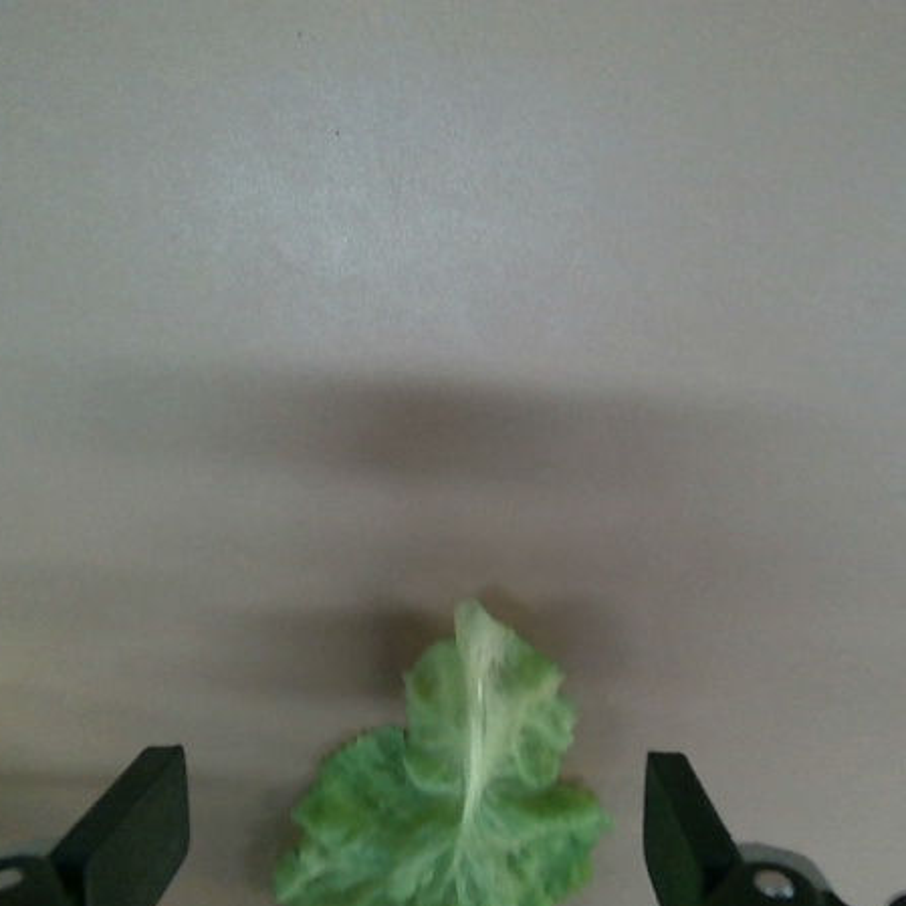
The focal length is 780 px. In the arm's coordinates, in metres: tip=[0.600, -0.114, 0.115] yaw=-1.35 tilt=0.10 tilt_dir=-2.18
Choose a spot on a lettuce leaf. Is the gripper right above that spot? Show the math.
Lettuce leaf: pixel (453, 828)
Where the gripper would land: (419, 593)
Offset right in the image ≈ 0.010 m
Offset up in the image ≈ -0.084 m
Image right, in the arm's axes = (cos(yaw), sin(yaw)) = (cos(-1.35), sin(-1.35)) = (0.219, -0.976)
Image up, in the arm's axes = (-sin(yaw), cos(yaw)) = (0.976, 0.219)
Move = offset right × image right + offset up × image up = 0.010 × (0.219, -0.976) + (-0.084) × (0.976, 0.219) = (-0.080, -0.028) m
Target = tip + move = (0.600, -0.114) + (-0.080, -0.028) = (0.520, -0.142) m
Distance to move = √((-0.080)² + (-0.028)²) = 0.085 m
Lined up (within 0.02 m)? 0.085 ≥ 0.02, so no
